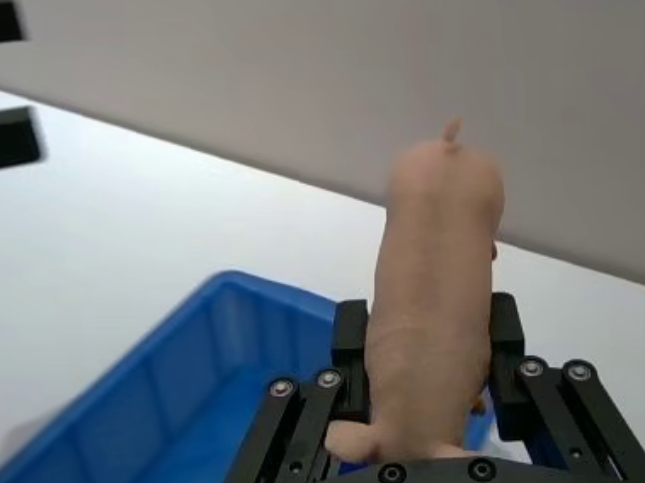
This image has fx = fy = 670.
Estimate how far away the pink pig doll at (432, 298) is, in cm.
15.5
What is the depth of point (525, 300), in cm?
47.7
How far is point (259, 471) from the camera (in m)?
0.12
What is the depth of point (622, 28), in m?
0.43
